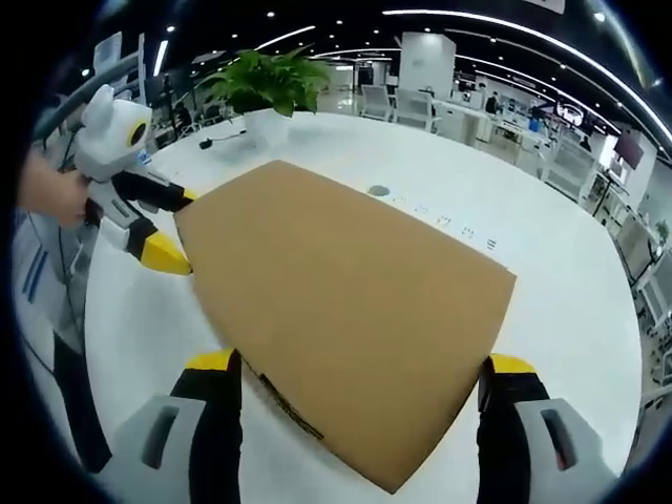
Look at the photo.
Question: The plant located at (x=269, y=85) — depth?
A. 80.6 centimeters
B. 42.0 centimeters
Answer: B

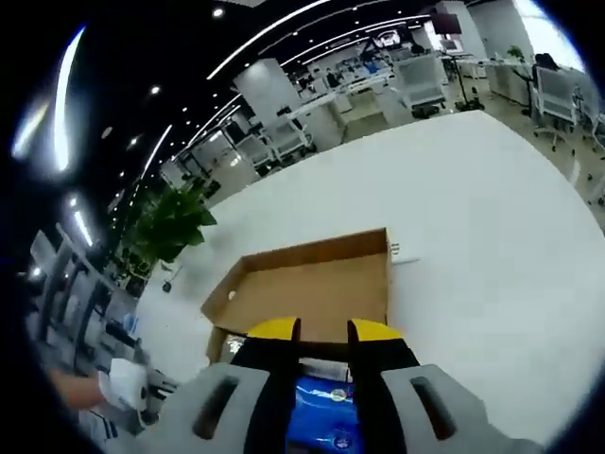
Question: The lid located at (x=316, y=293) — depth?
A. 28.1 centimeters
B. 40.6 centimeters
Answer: A

